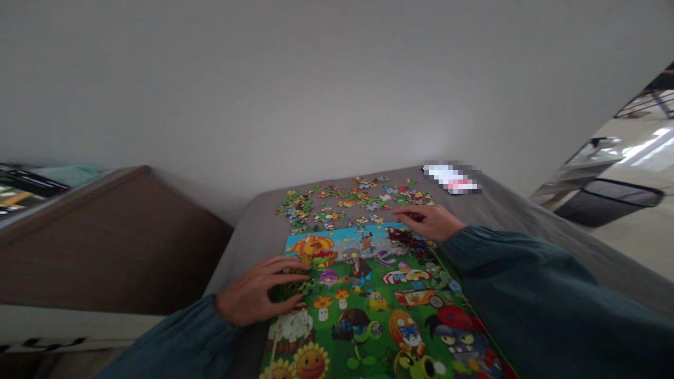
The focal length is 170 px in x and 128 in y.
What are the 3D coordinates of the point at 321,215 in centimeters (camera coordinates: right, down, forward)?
(-5.1, 8.4, 42.7)

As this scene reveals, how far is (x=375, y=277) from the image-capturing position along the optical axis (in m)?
0.28

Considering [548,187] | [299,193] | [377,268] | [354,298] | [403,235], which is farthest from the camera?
[548,187]

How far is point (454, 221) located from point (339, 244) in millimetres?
219

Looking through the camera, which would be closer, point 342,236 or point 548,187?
point 342,236

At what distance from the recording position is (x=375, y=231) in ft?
1.21

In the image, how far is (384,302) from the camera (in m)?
0.25

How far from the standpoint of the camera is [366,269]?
0.30m

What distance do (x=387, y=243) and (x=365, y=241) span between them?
43 mm

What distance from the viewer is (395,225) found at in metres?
0.38

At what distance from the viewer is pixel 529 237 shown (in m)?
0.24

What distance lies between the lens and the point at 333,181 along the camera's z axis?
1.822 ft

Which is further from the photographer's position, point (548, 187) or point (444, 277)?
point (548, 187)

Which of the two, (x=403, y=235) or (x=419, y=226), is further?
(x=403, y=235)

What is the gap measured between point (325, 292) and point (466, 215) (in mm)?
350

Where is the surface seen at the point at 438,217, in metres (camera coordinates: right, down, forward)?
(0.155, 0.058, 0.272)

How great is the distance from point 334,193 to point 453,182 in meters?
0.34

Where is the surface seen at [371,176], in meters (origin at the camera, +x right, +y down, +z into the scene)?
(0.094, -0.059, 0.545)

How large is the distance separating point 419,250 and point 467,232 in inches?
3.96

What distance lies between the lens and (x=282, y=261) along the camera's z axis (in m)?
0.29

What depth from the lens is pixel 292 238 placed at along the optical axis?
0.38 metres

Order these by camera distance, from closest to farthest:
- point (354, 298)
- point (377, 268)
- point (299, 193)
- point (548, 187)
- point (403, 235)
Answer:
point (354, 298), point (377, 268), point (403, 235), point (299, 193), point (548, 187)

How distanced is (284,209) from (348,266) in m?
0.26
